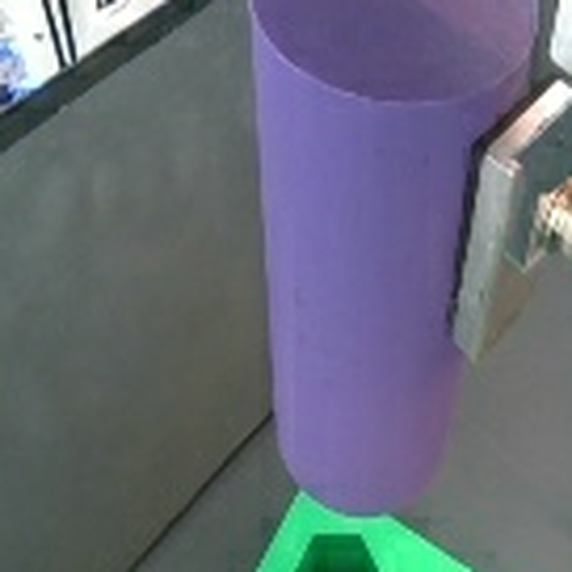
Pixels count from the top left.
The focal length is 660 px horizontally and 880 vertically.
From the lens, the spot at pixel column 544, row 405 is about 0.48 metres away.
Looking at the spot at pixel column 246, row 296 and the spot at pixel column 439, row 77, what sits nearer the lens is the spot at pixel column 439, row 77.
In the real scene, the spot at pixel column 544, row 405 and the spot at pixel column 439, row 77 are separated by 0.41 metres, point to point.
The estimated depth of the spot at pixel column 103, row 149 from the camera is 0.44 metres.
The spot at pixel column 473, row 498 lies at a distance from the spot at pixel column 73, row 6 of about 0.44 metres.
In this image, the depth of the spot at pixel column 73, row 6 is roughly 0.59 metres.
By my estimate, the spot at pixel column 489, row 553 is 0.42 metres from the camera.
